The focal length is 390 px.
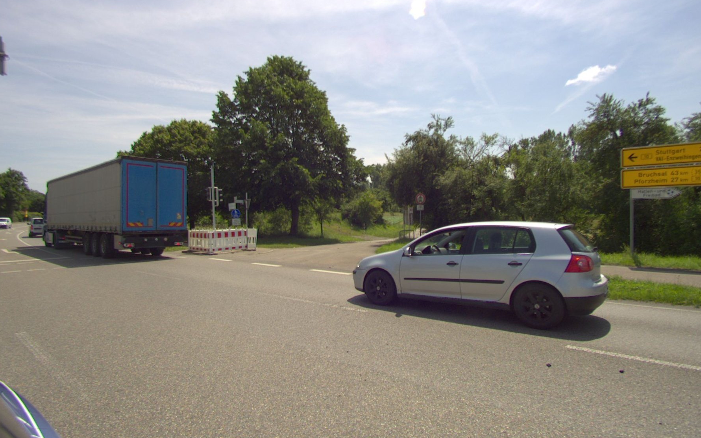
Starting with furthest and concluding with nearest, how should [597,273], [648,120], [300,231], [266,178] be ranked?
[300,231]
[266,178]
[648,120]
[597,273]

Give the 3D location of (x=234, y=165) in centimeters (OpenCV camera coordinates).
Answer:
(-1013, -455, 3378)

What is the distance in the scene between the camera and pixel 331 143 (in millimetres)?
29279

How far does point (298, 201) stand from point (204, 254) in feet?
36.4

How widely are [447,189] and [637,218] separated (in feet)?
26.8

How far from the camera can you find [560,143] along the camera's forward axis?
60.8 feet

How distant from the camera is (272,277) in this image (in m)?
10.8

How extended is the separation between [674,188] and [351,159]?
21189 mm

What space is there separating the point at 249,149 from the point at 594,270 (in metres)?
24.4

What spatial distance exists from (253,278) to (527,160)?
15.5m

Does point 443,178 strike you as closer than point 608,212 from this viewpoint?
No

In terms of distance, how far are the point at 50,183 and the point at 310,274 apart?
20500mm

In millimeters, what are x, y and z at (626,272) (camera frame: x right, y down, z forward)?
(3383, 633, 4936)

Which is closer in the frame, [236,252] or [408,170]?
[236,252]

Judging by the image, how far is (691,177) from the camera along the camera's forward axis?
38.9 ft

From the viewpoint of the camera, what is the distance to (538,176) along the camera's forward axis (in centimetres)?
1642

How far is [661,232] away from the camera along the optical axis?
15337mm

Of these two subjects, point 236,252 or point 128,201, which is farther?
point 236,252

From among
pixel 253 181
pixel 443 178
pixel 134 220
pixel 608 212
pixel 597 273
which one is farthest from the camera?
pixel 253 181

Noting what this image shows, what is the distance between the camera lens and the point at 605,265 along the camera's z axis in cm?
505

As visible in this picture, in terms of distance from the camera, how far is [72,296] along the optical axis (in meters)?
7.93

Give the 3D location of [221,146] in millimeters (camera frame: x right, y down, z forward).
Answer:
(-9289, -5067, 27764)

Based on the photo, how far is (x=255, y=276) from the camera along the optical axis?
10.9 meters
